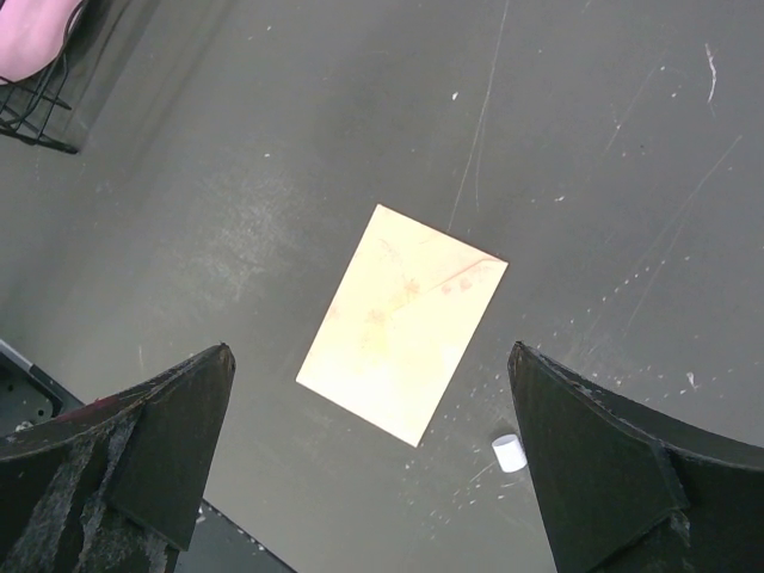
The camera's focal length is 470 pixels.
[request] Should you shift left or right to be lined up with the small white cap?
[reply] right
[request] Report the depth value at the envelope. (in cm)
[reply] 37.1 centimetres
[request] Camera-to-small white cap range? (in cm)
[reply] 34.6 centimetres
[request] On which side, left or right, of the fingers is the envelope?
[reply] right
